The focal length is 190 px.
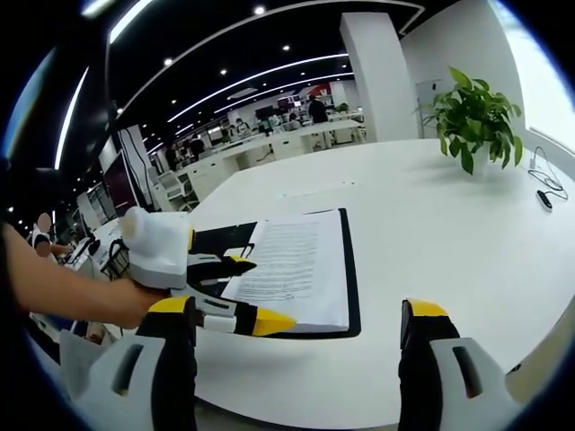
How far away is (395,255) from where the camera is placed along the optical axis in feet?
0.95

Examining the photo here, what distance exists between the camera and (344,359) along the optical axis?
17.5 cm

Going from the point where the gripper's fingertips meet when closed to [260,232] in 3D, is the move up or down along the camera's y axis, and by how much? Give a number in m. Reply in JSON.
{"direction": "up", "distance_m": 0.034}

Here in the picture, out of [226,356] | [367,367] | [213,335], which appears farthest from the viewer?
[213,335]

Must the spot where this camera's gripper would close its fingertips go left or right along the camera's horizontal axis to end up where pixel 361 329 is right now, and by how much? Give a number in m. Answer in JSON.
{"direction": "right", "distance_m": 0.081}

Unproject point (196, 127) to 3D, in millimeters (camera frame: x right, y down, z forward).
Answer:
(-3240, -3051, 5110)

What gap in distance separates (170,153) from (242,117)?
2.72m

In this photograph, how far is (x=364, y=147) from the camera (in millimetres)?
937

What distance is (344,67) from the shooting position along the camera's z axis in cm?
472.5

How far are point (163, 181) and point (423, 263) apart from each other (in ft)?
12.17

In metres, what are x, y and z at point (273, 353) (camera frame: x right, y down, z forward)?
(-0.028, 0.174, 0.204)

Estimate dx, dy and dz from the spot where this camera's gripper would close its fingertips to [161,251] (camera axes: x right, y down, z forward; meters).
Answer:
(-0.125, -0.033, 0.014)

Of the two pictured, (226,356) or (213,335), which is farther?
(213,335)

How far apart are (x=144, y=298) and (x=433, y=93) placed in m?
3.58

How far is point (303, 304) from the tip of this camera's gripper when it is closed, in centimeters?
13.6

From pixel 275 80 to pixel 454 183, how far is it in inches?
257.45

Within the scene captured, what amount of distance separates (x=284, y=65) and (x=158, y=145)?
443.8 cm

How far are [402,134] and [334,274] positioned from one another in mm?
2873

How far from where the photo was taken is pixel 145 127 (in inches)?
148.24

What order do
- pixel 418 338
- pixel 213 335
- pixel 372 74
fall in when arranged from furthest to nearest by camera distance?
pixel 372 74 > pixel 213 335 > pixel 418 338

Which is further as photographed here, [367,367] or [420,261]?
[420,261]

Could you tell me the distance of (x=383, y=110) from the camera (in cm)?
214.9

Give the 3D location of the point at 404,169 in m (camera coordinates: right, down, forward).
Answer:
(0.393, -0.184, 0.581)

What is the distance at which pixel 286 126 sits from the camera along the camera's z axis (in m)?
3.77

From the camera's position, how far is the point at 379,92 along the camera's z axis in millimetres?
2012

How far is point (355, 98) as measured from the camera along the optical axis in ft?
17.70

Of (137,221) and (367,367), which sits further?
(367,367)
